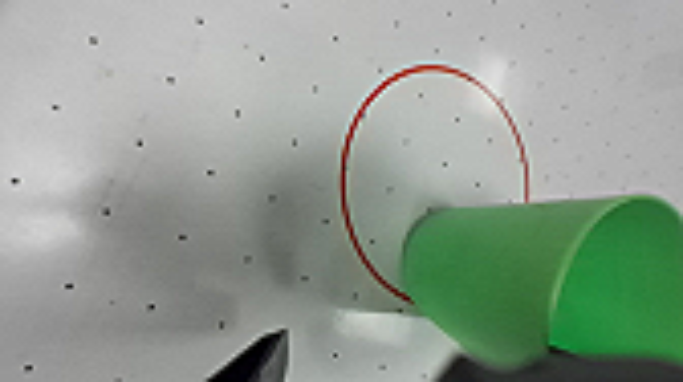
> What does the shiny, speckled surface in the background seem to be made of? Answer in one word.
Metal
> Say which is more distant from the camera: pixel (x=672, y=323) or the small green cup at pixel (x=550, y=278).
pixel (x=672, y=323)
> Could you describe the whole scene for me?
A green cup is tilted on its side at the lower right, in front of a shiny grey surface covered in small dark dots. A thin red ring outline is on the surface behind it, partly hidden by the cup. Dark parts, probably the gripper's fingers, poke in along the bottom edge.
> How far does the camera sit from pixel (x=144, y=91)?
approx. 0.131 m
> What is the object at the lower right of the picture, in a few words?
A green cup
